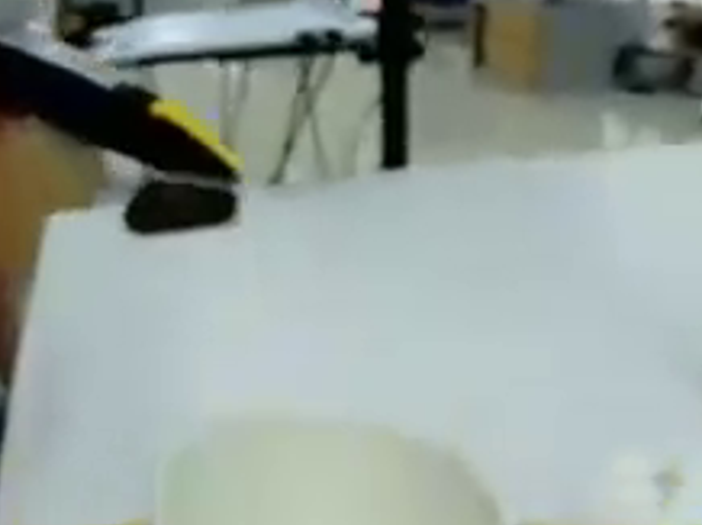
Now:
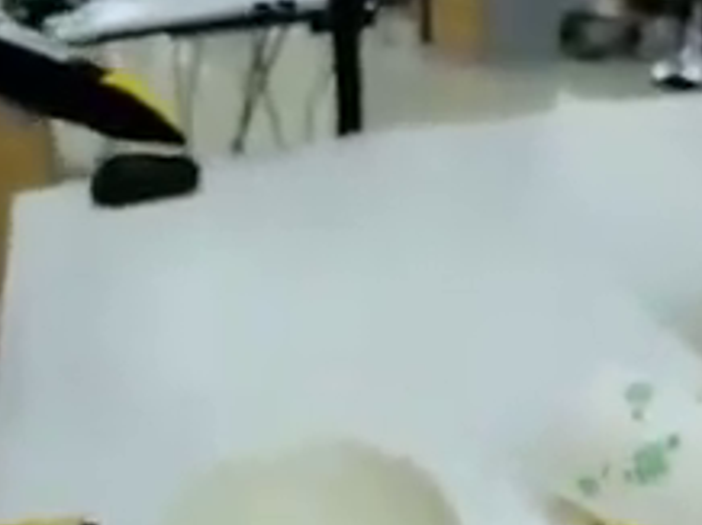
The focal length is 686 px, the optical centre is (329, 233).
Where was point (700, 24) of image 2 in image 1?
out of view
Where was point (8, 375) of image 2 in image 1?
[26, 405]
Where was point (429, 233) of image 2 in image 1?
[467, 280]
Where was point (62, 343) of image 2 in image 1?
[85, 374]
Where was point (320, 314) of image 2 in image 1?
[349, 361]
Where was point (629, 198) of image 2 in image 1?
[673, 250]
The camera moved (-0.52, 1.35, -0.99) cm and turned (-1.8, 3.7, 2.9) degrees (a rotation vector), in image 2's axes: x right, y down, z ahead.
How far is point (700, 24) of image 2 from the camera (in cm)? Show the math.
Match in image 1: out of view, so can't triangulate
Depth ≈ 438.8 cm
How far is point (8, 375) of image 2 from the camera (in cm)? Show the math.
Match in image 1: (26, 405)
Lens distortion: too large to triangulate
Depth ≈ 33.6 cm
